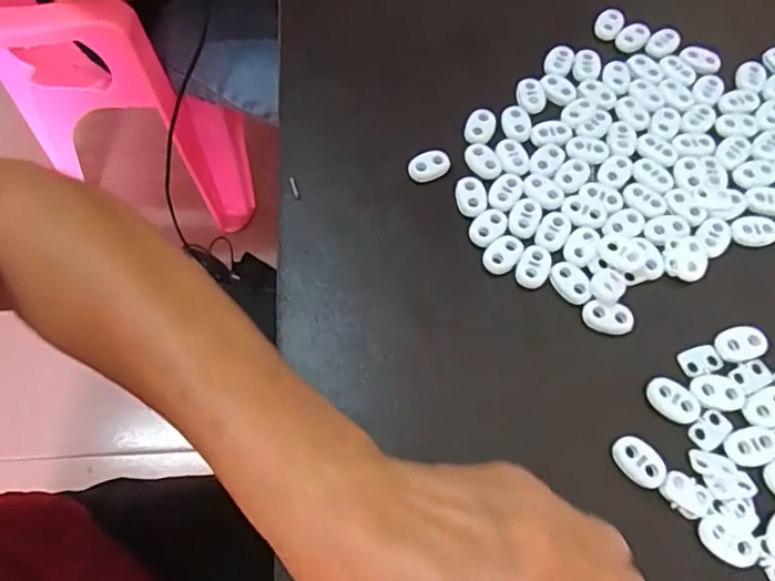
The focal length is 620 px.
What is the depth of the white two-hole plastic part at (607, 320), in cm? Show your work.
Endpoints: (581, 315), (634, 322)
True span ≈ 2.5 cm
Span in pixels = √((634 - 581)² + (322 - 315)²) = 53 px
Distance from the camera = focal length · true span / span in pixels = 620 · 2.5 / 53 = 29.2 cm
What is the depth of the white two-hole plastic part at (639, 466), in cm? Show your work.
Endpoints: (616, 440), (661, 485)
True span ≈ 2.7 cm
Span in pixels = √((661 - 616)² + (485 - 440)²) = 64 px
Distance from the camera = focal length · true span / span in pixels = 620 · 2.7 / 64 = 26.2 cm
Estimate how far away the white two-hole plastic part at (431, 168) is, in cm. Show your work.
Endpoints: (407, 166), (450, 166)
True span ≈ 2.3 cm
Span in pixels = 450 - 407 = 43 px
Distance from the camera = focal length · true span / span in pixels = 620 · 2.3 / 43 = 33.2 cm
